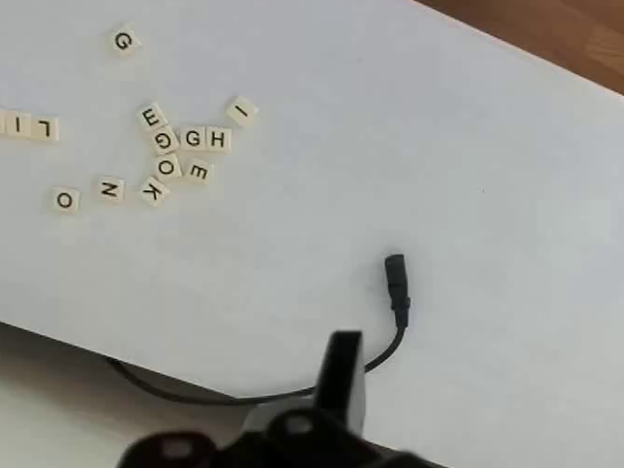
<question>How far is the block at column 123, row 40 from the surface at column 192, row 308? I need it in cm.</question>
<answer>22 cm</answer>
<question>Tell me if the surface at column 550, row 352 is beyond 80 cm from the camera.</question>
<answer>no</answer>
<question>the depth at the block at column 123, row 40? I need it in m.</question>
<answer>0.55 m</answer>
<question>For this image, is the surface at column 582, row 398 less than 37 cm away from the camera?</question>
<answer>no</answer>
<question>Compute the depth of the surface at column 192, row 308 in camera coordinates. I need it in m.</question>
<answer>0.59 m</answer>
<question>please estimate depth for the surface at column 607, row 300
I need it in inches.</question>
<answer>22 in</answer>
